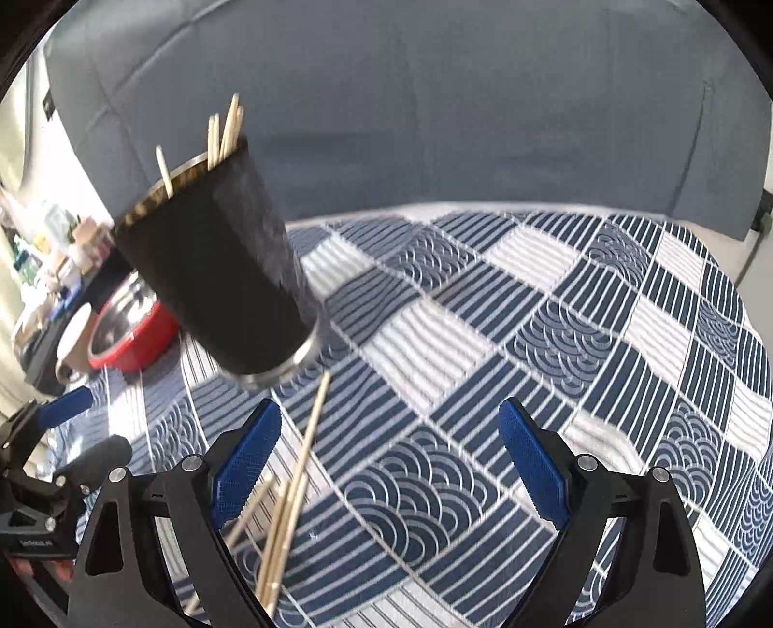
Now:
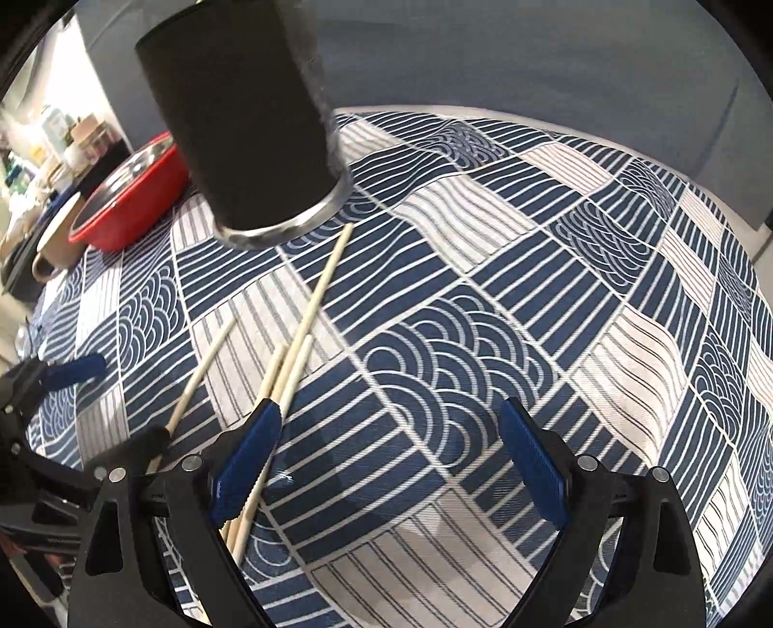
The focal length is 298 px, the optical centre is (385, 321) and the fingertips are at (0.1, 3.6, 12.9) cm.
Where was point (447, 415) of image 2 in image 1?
[408, 529]
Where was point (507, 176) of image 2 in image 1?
[469, 290]
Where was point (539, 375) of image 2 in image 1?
[484, 495]
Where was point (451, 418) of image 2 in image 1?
[411, 532]
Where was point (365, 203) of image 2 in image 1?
[339, 345]
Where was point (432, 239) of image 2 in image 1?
[395, 384]
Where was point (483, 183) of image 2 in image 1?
[446, 305]
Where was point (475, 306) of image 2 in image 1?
[432, 444]
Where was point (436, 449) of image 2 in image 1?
[400, 552]
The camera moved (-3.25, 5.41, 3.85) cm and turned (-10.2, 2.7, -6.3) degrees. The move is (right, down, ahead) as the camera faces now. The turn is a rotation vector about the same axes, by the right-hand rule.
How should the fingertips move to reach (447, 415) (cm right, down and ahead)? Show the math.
Match in image 1: (408, 529)
Lens distortion: large, but it has little effect on this depth
Corrected for the turn = (408, 529) rotated by (10.2, -2.7, 6.3) degrees = (374, 458)
Parallax in x = 374 - 447 = -73 px
Pixels from centre = 374 - 385 = -11 px
Depth = (focal length * move right - pixels from centre * move ahead) / parallax = (298 * (-3.25) - (-11) * 3.85) / (-73) = (-968.5 - (-42.35)) / (-73) = -926.15 / (-73) = 12.7 cm
Right of the camera: about 2.8 cm
Down from the camera: about 4.2 cm
From the fingertips = (right, down, depth) - fingertips = (2.8, 4.2, 12.7) - (0.1, 3.6, 12.9) = (2.7, 0.6, -0.2) cm
Between the fingers? maybe
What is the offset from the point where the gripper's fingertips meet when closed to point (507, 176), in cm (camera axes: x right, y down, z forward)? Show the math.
Match in image 1: (469, 290)
Lens distortion: too large to triangulate
Depth by eye: about 20.4 cm
Right of the camera: about 9.7 cm
Down from the camera: about -11.7 cm
From the fingertips = (right, down, depth) - fingertips = (9.7, -11.7, 20.4) - (0.1, 3.6, 12.9) = (9.6, -15.3, 7.5) cm
Between the fingers? no
